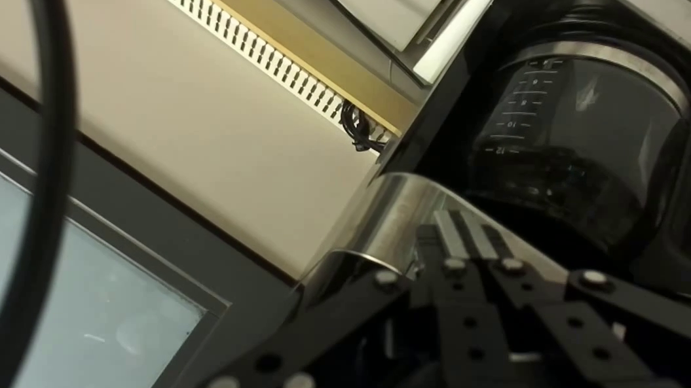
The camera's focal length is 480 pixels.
shallower of the spot at [312, 282] and the spot at [222, 116] = spot at [312, 282]
sensor-to-spot at [362, 318] distance (millimetres) = 104
the spot at [496, 383] camera distance (millimetres) = 77
the spot at [614, 49] range from camera (millimetres) = 290
measured depth of the spot at [666, 218] (millimetres) = 249
the spot at [638, 232] depth (millimetres) = 246
Distance (the spot at [666, 218], the spot at [222, 116]) (millimetres) = 481
